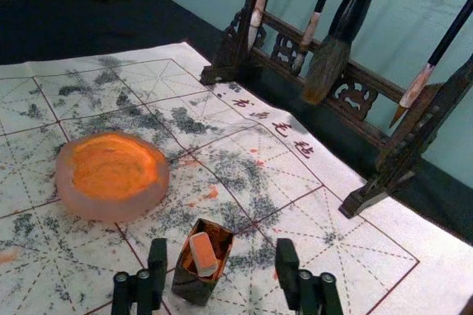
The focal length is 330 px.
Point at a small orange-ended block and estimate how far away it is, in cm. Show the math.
Location: (202, 251)
Edges: (197, 233), (210, 275)
Size in the image = sqrt((210 - 197)^2 + (275 - 233)^2) = 44 px
True size ≈ 2.4 cm
Depth = focal length * true size / size in the image = 330 * 2.4 / 44 = 18.0 cm
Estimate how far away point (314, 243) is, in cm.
26.8
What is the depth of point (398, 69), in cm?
39.8
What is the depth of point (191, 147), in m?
0.339
